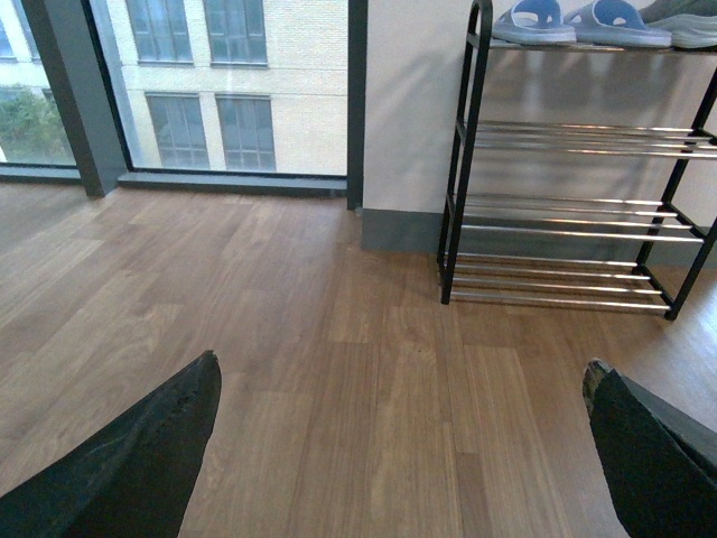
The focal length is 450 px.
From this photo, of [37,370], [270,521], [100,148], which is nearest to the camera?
[270,521]

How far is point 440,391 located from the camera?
76.9 cm

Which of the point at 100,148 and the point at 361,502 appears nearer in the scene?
the point at 361,502

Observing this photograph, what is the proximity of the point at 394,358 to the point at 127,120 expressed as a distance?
1465 millimetres

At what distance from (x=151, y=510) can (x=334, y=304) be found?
91.9 centimetres

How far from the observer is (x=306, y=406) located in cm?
74.1

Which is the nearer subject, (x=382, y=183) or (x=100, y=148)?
(x=382, y=183)

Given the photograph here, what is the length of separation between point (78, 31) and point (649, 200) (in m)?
1.805

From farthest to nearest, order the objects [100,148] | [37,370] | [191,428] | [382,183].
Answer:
[100,148] → [382,183] → [37,370] → [191,428]

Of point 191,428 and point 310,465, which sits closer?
point 191,428

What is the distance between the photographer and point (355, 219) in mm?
1395

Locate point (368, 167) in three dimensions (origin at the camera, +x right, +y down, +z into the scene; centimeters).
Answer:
(2.7, -28.5, 118.2)

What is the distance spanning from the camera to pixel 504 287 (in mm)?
1053

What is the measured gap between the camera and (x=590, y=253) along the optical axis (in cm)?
120.5

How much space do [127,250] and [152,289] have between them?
26.1cm

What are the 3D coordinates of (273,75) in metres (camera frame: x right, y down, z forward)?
(-0.305, -0.726, 1.618)

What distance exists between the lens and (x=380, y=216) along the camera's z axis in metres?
1.221

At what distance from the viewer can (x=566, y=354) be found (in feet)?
2.762

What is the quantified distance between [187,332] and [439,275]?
59.1cm

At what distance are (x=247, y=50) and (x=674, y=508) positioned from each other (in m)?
1.787

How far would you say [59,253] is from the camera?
121.8 cm

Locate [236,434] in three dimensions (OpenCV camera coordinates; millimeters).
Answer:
(-189, 248, 697)

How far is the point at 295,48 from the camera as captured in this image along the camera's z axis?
1571mm
